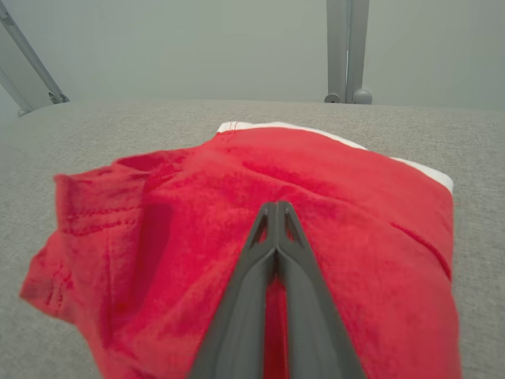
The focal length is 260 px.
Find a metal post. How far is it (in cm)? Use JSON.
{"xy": [341, 52], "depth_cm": 50.3}
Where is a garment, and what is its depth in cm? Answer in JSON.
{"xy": [167, 237], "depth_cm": 11.7}
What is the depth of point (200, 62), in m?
0.635
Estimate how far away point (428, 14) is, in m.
0.415
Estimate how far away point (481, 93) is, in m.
0.462
